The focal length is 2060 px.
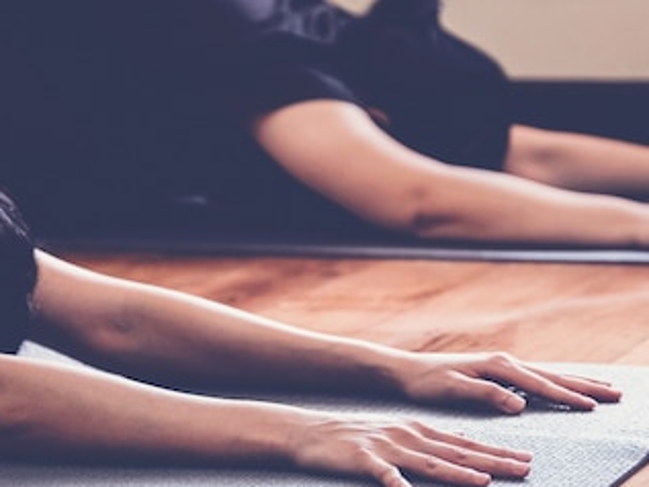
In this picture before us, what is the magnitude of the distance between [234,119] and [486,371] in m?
1.06

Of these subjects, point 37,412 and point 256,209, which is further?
point 256,209

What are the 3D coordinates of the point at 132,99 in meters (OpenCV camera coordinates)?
(-0.30, -0.22, 3.18)

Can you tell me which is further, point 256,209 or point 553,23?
point 553,23

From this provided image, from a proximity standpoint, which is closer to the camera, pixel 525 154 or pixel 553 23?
pixel 525 154

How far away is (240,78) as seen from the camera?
10.0ft

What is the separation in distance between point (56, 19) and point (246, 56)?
12.6 inches

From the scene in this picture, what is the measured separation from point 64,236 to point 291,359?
1.23m

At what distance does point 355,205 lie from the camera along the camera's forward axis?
3.04 metres

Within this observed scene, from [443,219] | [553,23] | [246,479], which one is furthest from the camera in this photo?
[553,23]

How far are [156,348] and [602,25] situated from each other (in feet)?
6.62

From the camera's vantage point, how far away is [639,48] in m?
3.98

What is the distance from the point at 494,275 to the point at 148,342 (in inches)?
32.3

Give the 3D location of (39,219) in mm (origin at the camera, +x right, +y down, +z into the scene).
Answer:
(-470, -39, 3394)

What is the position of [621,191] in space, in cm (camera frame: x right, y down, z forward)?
(48, -9, 336)

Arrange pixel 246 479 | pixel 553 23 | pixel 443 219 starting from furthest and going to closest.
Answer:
pixel 553 23
pixel 443 219
pixel 246 479

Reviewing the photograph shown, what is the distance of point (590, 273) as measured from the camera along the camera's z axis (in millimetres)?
2864

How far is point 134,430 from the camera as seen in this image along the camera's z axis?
1913 mm

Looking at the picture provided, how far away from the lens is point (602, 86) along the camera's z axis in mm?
4040

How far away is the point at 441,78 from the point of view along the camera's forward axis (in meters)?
3.24

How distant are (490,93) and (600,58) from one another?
770 mm

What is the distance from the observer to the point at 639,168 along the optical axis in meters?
3.34

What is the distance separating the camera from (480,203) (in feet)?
10.0
